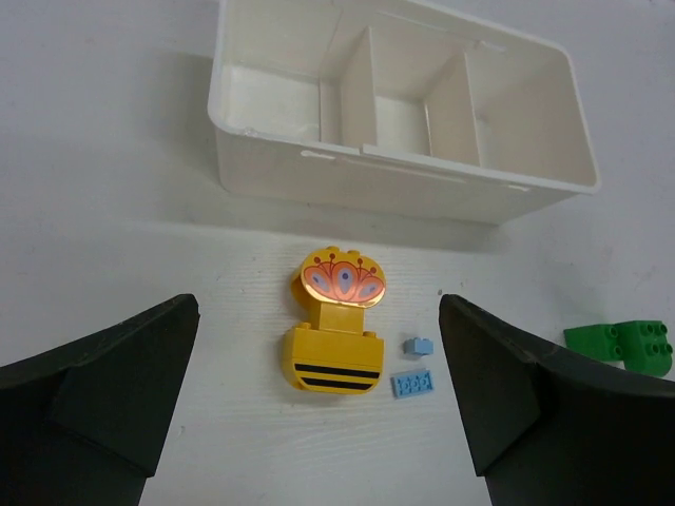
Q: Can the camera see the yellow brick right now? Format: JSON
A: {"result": true}
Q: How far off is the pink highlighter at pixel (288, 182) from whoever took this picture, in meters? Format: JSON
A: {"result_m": null}
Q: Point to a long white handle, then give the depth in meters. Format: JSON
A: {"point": null, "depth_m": null}
